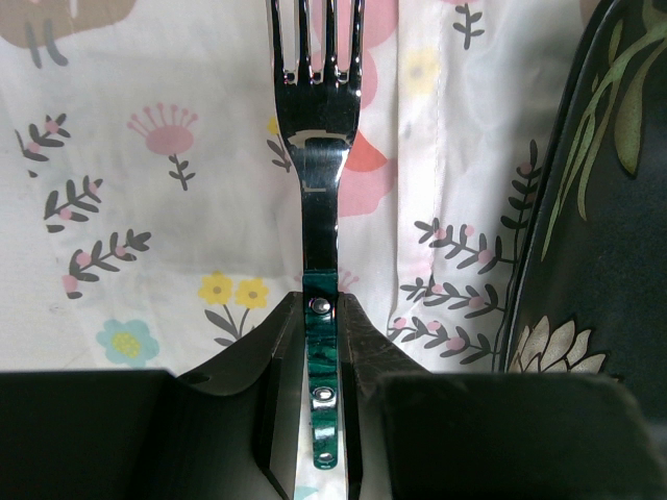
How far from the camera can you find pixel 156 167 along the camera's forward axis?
14.2 centimetres

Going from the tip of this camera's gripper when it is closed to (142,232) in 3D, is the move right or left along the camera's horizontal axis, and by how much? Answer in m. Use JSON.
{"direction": "left", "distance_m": 0.067}

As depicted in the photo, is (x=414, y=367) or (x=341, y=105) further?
(x=341, y=105)

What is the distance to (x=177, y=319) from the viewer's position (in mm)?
166

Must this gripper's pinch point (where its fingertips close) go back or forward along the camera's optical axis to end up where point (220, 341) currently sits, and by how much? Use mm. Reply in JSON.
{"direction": "forward", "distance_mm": 21}

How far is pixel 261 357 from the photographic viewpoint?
3.37 inches

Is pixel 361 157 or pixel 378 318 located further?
pixel 378 318

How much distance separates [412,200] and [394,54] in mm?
48

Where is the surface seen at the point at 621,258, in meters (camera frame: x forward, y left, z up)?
(0.150, -0.106, -0.001)

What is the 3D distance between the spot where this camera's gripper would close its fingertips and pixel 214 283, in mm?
44

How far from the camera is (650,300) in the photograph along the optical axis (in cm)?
15.7

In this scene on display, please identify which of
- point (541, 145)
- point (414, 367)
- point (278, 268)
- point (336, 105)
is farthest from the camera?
point (278, 268)

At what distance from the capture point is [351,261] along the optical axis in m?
0.155

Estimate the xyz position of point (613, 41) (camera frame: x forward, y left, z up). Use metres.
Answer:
(0.105, -0.072, 0.056)

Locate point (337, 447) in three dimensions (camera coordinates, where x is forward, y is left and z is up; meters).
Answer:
(0.179, 0.000, -0.084)

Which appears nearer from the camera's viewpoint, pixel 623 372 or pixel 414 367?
pixel 414 367

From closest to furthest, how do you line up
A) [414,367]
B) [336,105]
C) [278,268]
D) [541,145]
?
[414,367], [336,105], [541,145], [278,268]

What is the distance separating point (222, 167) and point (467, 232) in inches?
3.58

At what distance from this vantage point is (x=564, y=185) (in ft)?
0.416

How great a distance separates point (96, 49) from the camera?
0.420 ft

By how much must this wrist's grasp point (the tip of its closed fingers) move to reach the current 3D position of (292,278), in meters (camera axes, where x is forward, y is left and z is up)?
(0.009, 0.011, 0.007)

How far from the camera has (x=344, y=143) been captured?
0.119 m

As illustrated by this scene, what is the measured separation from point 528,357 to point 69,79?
0.190 meters

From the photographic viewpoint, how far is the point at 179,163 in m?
0.142

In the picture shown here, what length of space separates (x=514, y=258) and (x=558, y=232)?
0.020m

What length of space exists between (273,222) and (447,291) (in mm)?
72

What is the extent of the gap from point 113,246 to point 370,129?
4.15 inches
